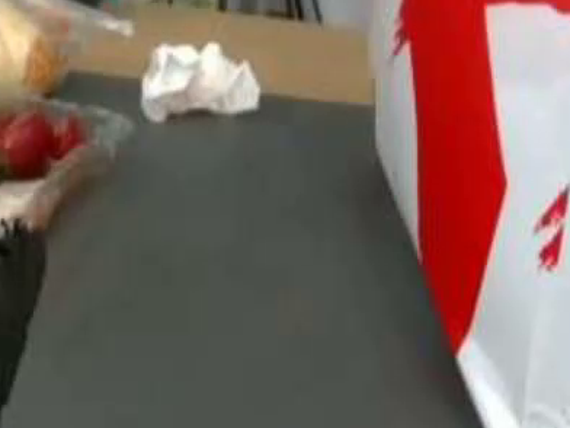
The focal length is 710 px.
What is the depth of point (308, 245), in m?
0.415
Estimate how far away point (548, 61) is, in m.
0.238
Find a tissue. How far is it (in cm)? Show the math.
Location: (188, 80)
Edge pixels: (143, 83), (257, 80)
Span in the image = √((257 - 143)² + (83 - 80)²) = 114 px
Actual span ≈ 8.9 cm
Depth = focal length × actual span / span in the image = 710 × 8.9 / 114 = 55.4 cm
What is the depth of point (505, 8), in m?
0.245
